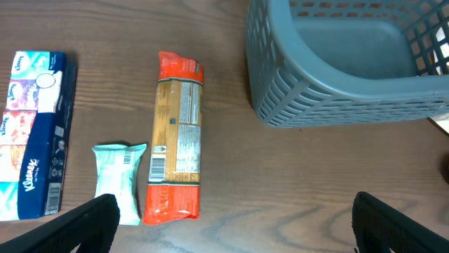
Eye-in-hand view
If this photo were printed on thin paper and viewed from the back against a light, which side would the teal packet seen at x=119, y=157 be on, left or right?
Right.
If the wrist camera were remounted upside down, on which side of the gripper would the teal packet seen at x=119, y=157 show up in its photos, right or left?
Right.
